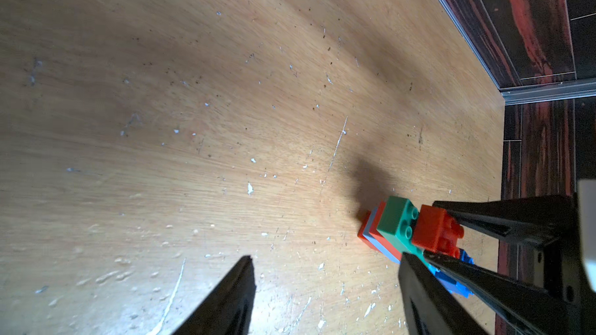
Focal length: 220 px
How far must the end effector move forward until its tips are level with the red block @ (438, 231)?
6.5 cm
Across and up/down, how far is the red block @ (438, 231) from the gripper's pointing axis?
right: 9.2 cm, then down: 5.4 cm
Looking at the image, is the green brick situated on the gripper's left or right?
right
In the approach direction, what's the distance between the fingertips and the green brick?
8.3 cm
